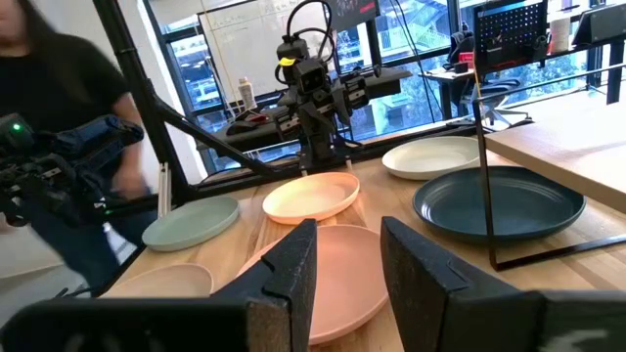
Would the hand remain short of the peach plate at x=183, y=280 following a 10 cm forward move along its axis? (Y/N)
Y
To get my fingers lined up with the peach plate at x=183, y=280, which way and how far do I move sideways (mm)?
Just about 205 mm to the left.
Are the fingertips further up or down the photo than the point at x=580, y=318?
The fingertips are further up in the photo.
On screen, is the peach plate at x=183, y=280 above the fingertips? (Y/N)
N.
